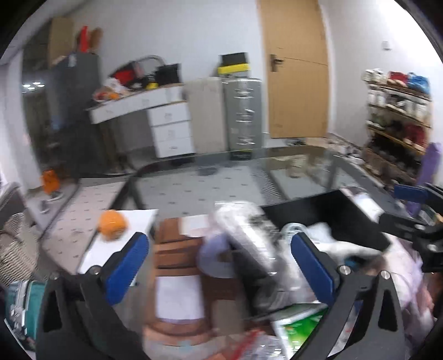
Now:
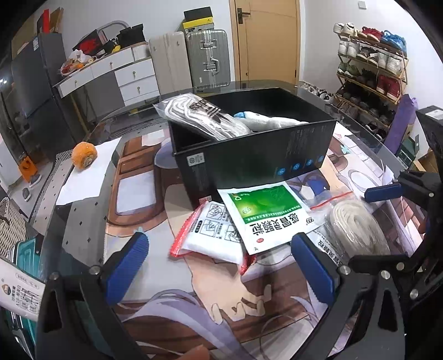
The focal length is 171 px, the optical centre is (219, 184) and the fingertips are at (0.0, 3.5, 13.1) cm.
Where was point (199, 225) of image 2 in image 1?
[255, 358]
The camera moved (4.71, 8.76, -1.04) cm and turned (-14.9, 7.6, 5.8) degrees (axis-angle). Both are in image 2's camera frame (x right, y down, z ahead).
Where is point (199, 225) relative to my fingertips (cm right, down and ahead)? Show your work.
Same point in image 1: (255, 358)
Lens distortion: too large to triangulate
Estimated depth ≈ 13.6 cm
Right of the camera ≈ -1.7 cm
Down from the camera ≈ 3.4 cm
From the fingertips = (right, down, depth) - fingertips = (-1.7, 3.4, 13.6) - (0.0, 3.5, 13.1) = (-1.7, -0.1, 0.5) cm
Between the fingers? maybe
